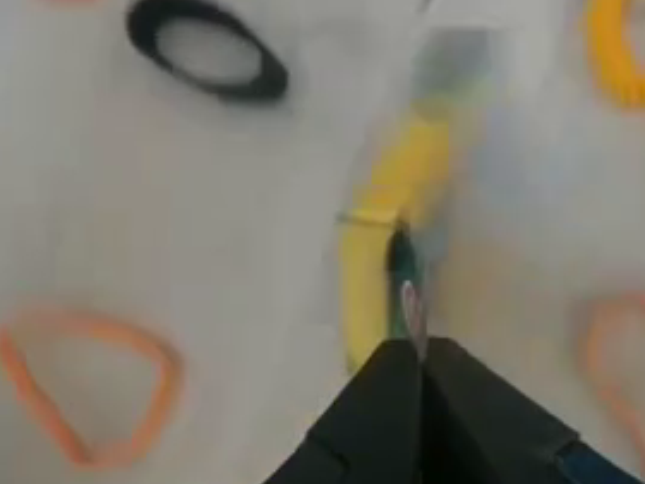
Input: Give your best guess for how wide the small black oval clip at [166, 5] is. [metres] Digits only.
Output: 0.028
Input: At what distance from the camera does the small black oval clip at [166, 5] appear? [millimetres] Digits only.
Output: 259
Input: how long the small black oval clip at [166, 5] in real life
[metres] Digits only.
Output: 0.059
